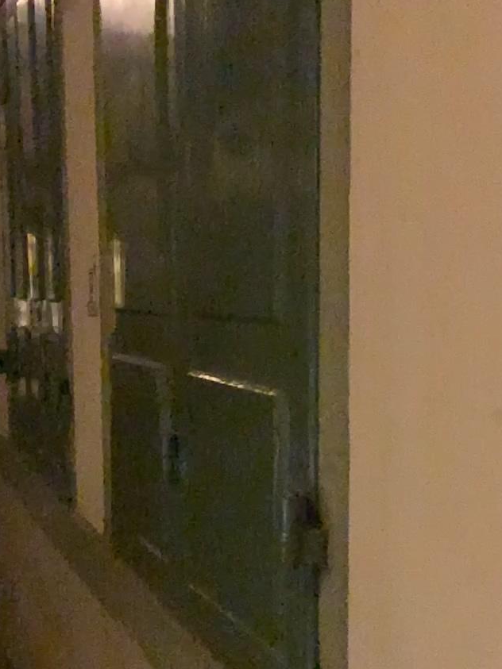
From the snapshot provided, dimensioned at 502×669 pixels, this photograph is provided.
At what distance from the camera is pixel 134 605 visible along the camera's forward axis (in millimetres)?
2725

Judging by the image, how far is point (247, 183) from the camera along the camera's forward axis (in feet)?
6.41

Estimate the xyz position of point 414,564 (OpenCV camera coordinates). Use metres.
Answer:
(0.18, 0.25, 1.37)

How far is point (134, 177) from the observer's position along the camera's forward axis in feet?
8.90

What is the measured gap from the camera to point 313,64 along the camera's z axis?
1688 mm

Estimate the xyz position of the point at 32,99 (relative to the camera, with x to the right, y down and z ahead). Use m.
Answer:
(-0.76, -0.81, 4.46)

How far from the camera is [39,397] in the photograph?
4513mm

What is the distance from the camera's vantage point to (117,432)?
2.91 metres

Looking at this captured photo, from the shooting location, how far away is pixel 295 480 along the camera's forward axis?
1.74 metres

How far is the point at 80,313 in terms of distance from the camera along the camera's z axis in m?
2.95

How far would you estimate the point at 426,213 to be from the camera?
1332 millimetres

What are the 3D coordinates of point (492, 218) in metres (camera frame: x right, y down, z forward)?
(0.22, -0.11, 1.17)
